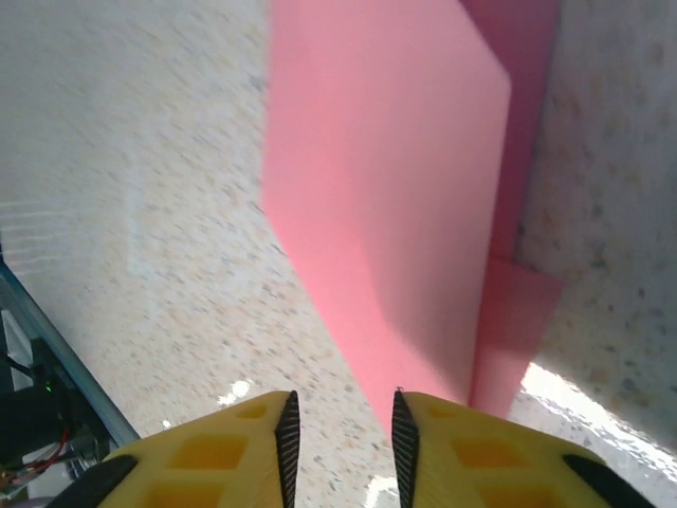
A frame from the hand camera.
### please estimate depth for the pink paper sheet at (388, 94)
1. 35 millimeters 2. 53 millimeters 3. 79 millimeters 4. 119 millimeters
4

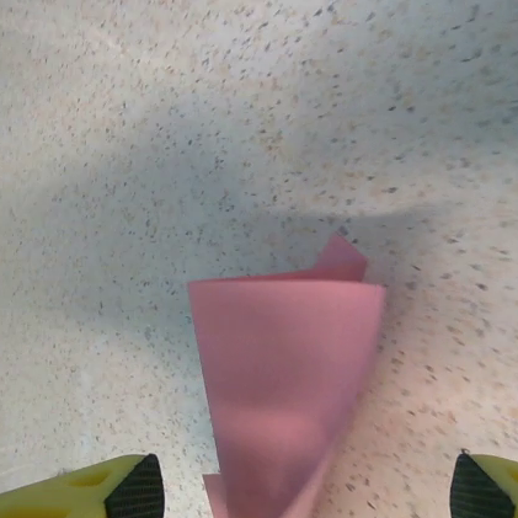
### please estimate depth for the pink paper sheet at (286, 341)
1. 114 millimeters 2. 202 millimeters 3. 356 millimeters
2

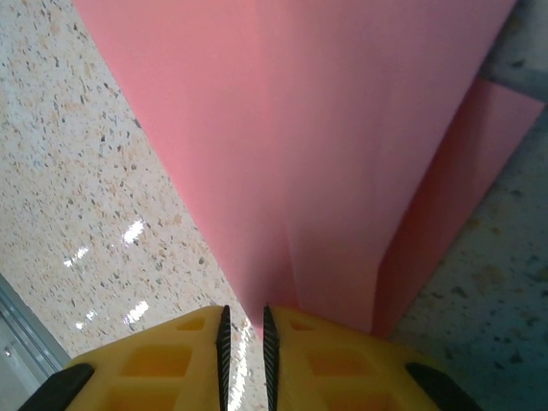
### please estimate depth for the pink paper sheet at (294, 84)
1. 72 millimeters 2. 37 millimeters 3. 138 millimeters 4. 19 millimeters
1

